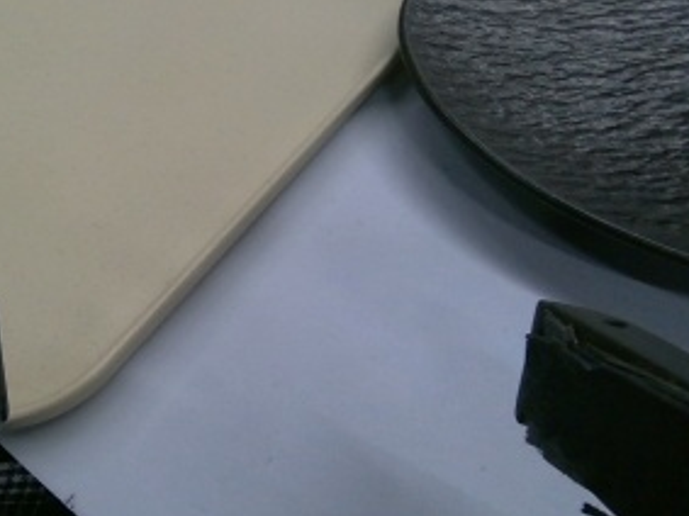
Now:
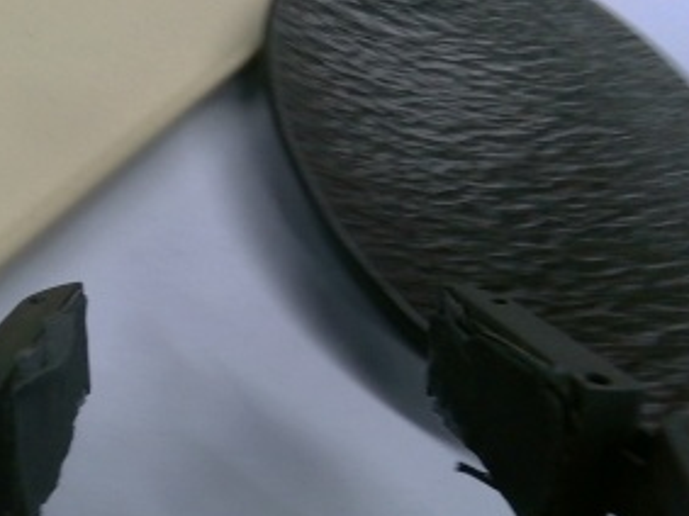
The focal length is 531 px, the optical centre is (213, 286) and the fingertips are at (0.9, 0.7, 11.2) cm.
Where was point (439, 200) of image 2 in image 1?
[611, 133]
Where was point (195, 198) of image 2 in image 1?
[369, 179]
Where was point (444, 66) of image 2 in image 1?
[589, 22]
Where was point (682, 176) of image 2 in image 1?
out of view
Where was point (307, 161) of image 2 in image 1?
[462, 121]
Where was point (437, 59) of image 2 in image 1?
[580, 18]
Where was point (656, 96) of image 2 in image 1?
out of view
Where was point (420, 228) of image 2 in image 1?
[595, 158]
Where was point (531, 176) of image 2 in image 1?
out of view
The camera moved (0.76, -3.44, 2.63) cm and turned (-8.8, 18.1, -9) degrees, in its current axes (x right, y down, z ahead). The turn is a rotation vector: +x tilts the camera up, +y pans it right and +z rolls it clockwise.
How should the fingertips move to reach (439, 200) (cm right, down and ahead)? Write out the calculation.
Match in image 1: (611, 133)
Lens distortion: small
Corrected for the turn = (611, 133) rotated by (8.8, -18.1, 9) degrees = (426, 119)
Disparity in y = 119 - 200 = -81 px
Pixels from centre = 119 - 286 = -167 px
Depth = (focal length · move down - pixels from centre · move ahead) / disparity = (531 · (-3.44) - (-167) · 2.63) / (-81) = (-1826.64 - (-439.21)) / (-81) = -1387.43 / (-81) = 17.1 cm
Right of the camera = (x - centre x) · depth / focal length = (439 - 213) · 17.1 / 531 = 7.3 cm
Down from the camera = (y - centre y) · depth / focal length = (200 - 286) · 17.1 / 531 = -2.8 cm
From the fingertips = (right, down, depth) - fingertips = (7.3, -2.8, 17.1) - (0.9, 0.7, 11.2) = (6.4, -3.5, 5.9) cm
Between the fingers? no
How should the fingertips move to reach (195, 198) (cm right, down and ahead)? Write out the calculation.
Match in image 1: (369, 179)
Lens distortion: small
Corrected for the turn = (369, 179) rotated by (8.8, -18.1, 9) degrees = (221, 111)
Disparity in y = 111 - 198 = -87 px
Pixels from centre = 111 - 286 = -175 px
Depth = (focal length · move down - pixels from centre · move ahead) / disparity = (531 · (-3.44) - (-175) · 2.63) / (-87) = (-1826.64 - (-460.25)) / (-87) = -1366.39 / (-87) = 15.7 cm
Right of the camera = (x - centre x) · depth / focal length = (195 - 213) · 15.7 / 531 = -0.5 cm
Down from the camera = (y - centre y) · depth / focal length = (198 - 286) · 15.7 / 531 = -2.6 cm
From the fingertips = (right, down, depth) - fingertips = (-0.5, -2.6, 15.7) - (0.9, 0.7, 11.2) = (-1.4, -3.3, 4.5) cm
Between the fingers? no
